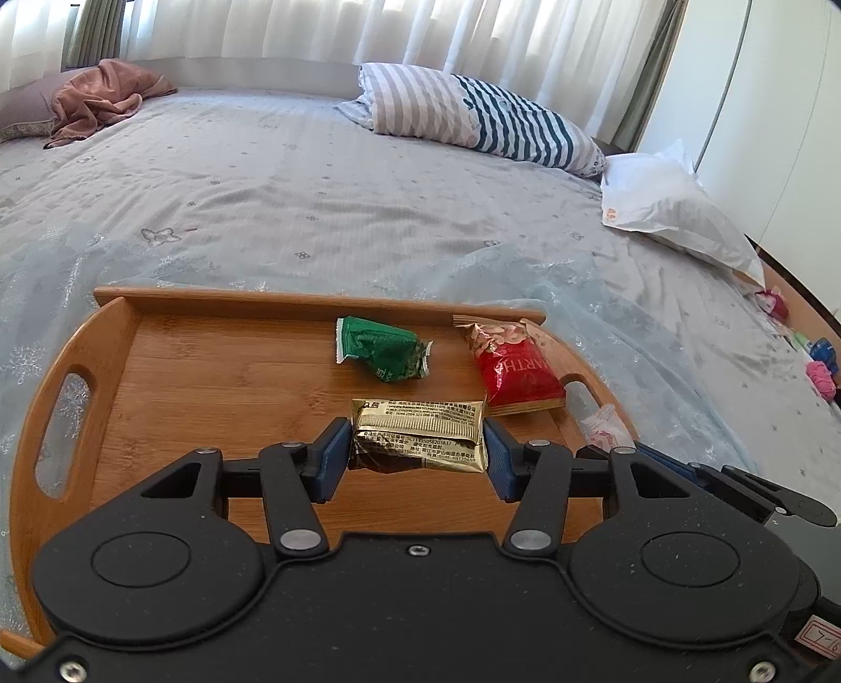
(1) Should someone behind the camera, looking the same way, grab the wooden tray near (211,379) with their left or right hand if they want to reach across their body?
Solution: right
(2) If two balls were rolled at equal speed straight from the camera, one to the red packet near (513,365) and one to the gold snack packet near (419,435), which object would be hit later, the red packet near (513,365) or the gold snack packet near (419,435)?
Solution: the red packet
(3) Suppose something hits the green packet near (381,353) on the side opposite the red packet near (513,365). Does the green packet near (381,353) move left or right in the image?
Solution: right
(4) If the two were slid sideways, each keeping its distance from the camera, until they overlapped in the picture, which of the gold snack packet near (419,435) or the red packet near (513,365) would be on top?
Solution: the gold snack packet
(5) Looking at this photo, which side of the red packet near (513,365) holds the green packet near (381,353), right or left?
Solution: left
